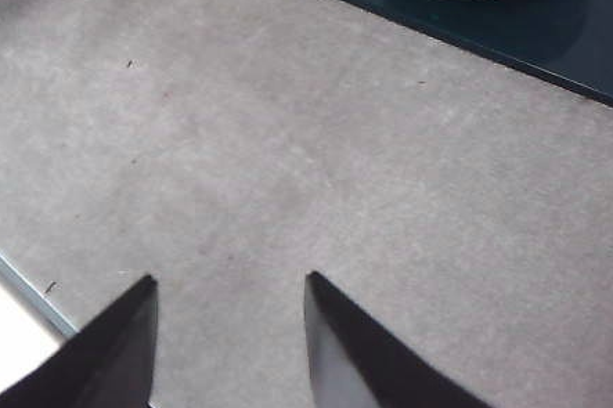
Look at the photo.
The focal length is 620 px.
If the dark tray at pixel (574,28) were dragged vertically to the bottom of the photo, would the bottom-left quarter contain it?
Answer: no
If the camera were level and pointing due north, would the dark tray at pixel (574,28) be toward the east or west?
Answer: east
